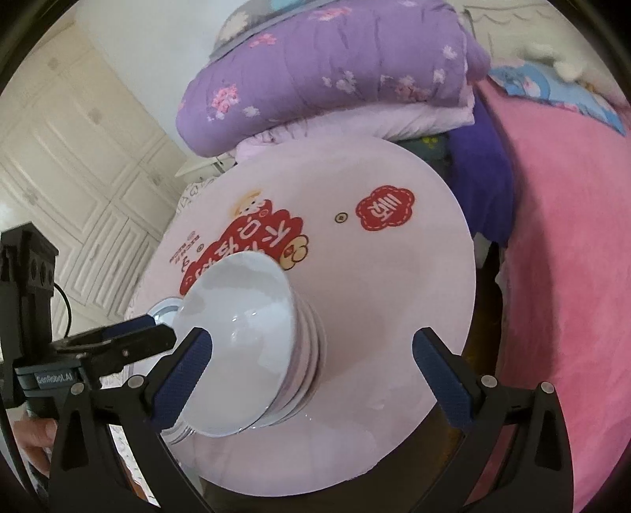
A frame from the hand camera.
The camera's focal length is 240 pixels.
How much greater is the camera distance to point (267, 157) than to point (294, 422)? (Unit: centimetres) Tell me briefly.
That's about 28.2 cm.
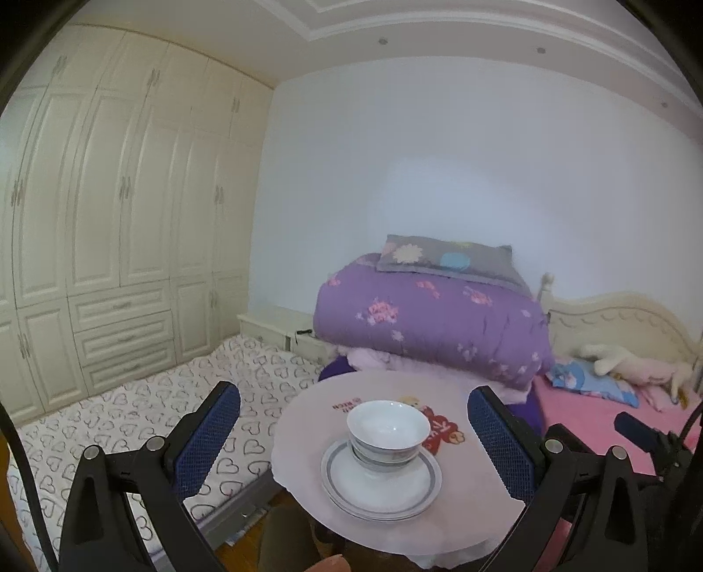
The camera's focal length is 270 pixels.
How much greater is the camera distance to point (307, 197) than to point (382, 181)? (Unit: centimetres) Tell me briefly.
That's about 23.7 cm.
